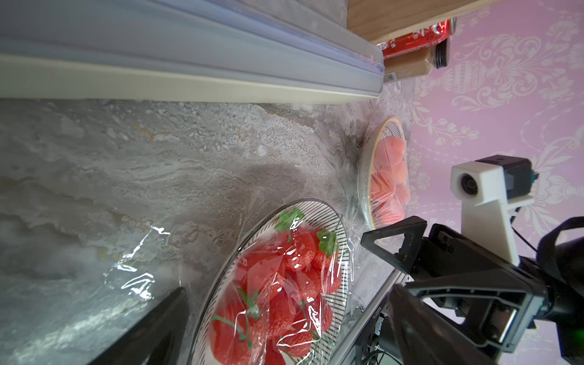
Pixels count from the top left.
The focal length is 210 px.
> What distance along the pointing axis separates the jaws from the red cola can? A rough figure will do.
0.28 meters.
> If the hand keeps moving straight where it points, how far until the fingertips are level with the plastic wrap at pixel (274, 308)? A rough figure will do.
0.04 meters.
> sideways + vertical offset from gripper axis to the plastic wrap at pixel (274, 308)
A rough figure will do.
Left 0.01 meters, down 0.07 meters.
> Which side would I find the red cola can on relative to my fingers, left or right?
Right.
